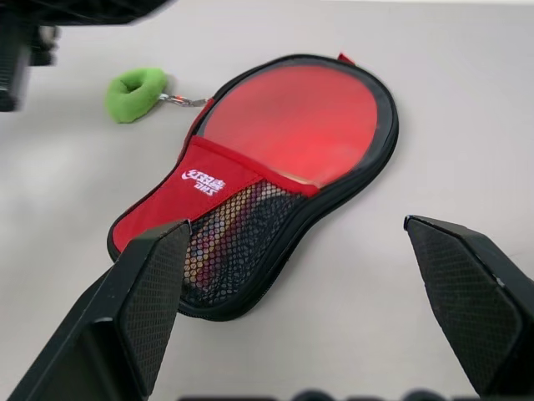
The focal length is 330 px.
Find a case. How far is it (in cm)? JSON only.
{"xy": [274, 159], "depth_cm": 26.3}
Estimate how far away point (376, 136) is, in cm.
26.7
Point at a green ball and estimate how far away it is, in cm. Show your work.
Position in the image: (136, 92)
Opposite edges: (108, 109), (165, 75)
Apparent span = sqrt((165 - 108)^2 + (109 - 75)^2) = 66 px
Real span: about 7.1 cm
Distance = focal length * real span / apparent span = 330 * 7.1 / 66 = 35.5 cm
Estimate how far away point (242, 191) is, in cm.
24.3
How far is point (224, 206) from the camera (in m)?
0.237
